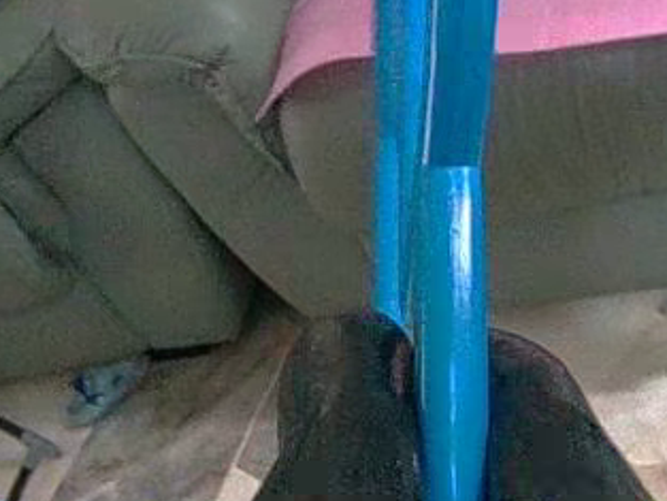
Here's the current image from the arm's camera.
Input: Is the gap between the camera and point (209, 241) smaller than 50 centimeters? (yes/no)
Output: no
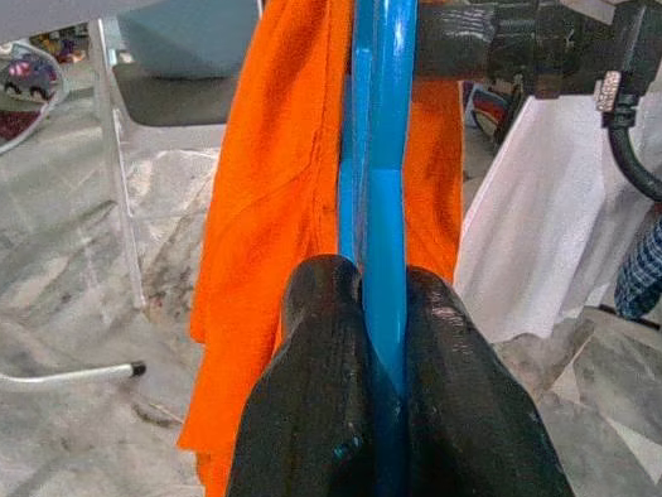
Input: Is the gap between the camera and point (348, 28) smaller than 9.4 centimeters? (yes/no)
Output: no
